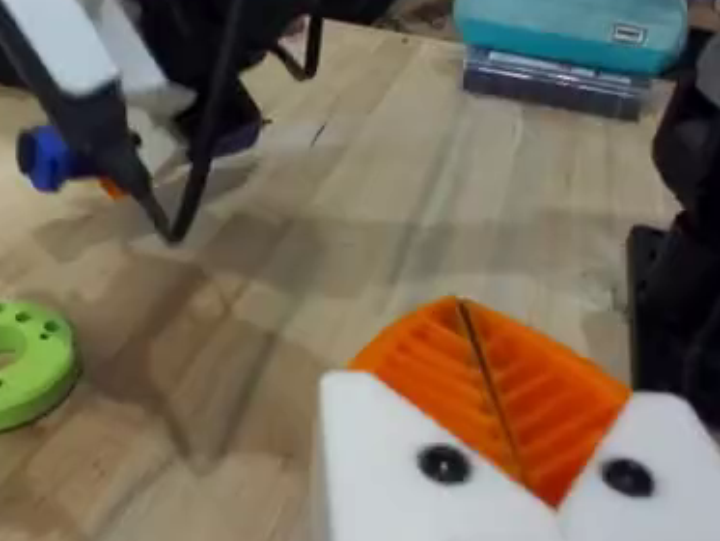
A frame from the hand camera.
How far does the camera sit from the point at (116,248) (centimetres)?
47.8 centimetres
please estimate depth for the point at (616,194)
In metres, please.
0.637 metres
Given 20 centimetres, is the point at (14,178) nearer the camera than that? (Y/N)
N
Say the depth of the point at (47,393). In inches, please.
13.6 inches
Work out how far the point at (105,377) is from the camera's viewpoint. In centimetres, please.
37.9 centimetres
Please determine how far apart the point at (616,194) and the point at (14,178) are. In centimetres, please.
50.5 centimetres
